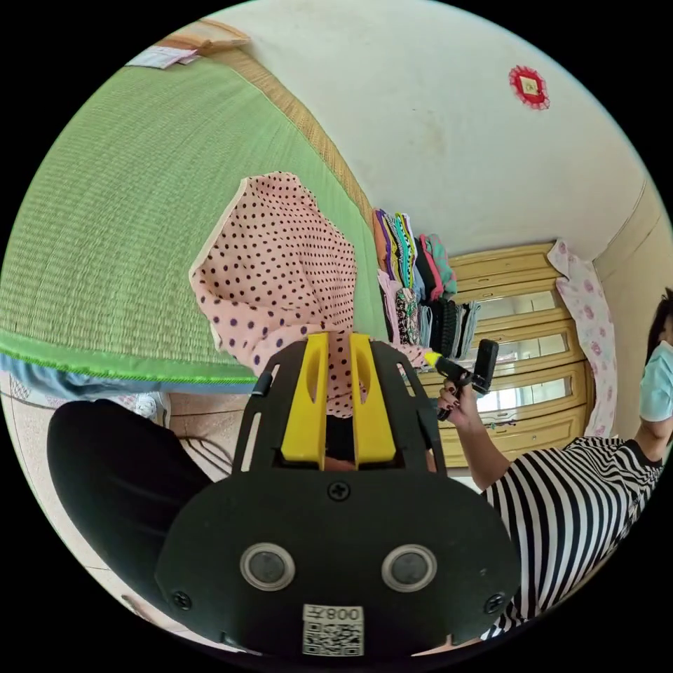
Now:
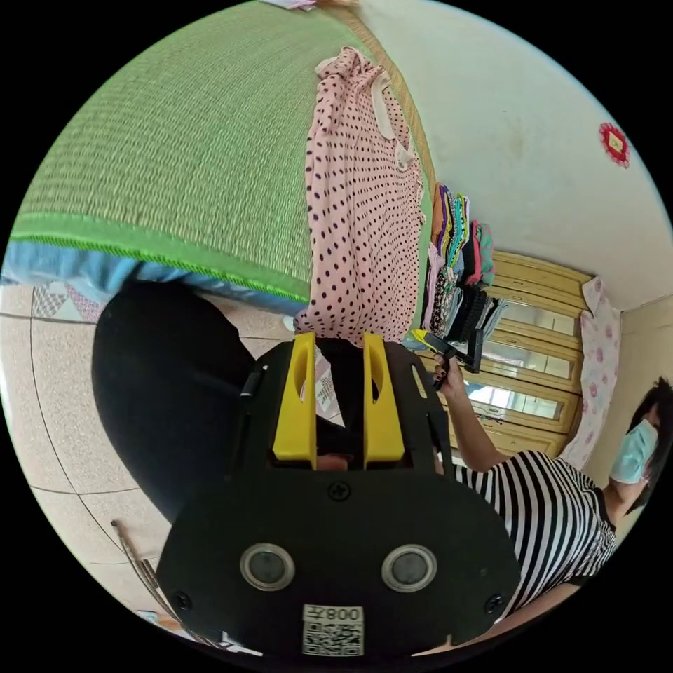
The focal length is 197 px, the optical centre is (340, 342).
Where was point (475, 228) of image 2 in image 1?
[424, 242]
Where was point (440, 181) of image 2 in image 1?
[375, 206]
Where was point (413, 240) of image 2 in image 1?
[346, 275]
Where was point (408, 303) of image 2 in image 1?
hidden
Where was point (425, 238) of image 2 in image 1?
[372, 267]
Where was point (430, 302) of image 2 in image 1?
[395, 330]
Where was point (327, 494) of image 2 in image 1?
on the gripper
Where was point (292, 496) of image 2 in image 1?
on the gripper
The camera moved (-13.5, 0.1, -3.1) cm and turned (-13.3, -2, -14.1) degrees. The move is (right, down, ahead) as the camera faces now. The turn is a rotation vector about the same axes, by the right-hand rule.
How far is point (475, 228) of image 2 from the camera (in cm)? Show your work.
Match in image 1: (424, 242)
Lens distortion: too large to triangulate
Depth by eye ≈ 121.0 cm
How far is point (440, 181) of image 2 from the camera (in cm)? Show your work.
Match in image 1: (375, 206)
Lens distortion: too large to triangulate
Depth by eye ≈ 99.1 cm
